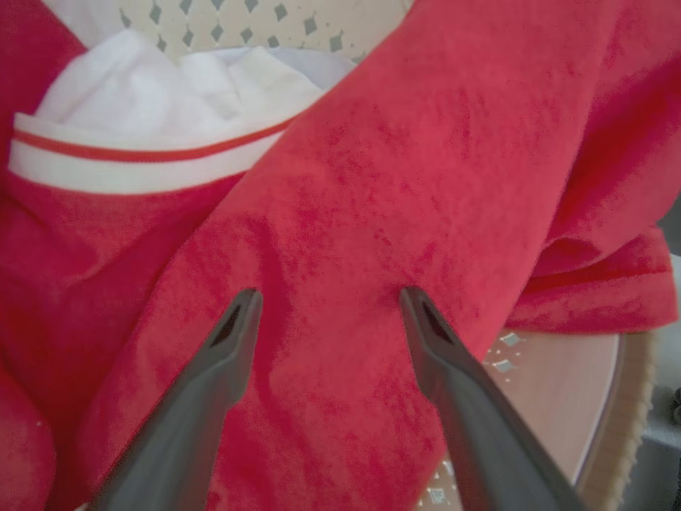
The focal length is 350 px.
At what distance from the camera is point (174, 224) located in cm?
12.4

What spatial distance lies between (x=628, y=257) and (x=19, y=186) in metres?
0.211

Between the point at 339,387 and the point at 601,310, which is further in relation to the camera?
the point at 601,310

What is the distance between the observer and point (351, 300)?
0.110 metres

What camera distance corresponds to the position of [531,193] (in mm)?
108

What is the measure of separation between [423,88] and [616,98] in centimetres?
6.0

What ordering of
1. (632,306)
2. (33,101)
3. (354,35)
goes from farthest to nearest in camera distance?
(354,35) → (632,306) → (33,101)

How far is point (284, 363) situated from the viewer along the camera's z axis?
0.111 metres

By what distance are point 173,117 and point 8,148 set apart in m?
0.053

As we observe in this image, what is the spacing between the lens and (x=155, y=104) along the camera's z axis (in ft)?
0.410

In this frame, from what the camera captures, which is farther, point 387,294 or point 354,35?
point 354,35

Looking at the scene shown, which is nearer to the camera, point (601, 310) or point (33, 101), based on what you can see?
point (33, 101)

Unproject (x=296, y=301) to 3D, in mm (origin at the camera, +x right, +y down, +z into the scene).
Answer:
(-14, 15, 111)

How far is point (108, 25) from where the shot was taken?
119 millimetres

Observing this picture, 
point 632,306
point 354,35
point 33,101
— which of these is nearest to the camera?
point 33,101

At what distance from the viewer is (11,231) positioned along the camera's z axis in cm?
10.2

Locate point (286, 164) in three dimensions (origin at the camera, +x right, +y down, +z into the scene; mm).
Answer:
(-18, -30, 114)

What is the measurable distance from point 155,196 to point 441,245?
9.8 cm

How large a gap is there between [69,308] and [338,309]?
0.296 feet

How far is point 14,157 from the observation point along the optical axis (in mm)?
101

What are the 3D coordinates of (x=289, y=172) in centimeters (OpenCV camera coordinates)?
(-1.7, -2.7, 11.3)

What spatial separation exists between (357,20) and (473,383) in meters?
0.147

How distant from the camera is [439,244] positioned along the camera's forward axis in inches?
4.39
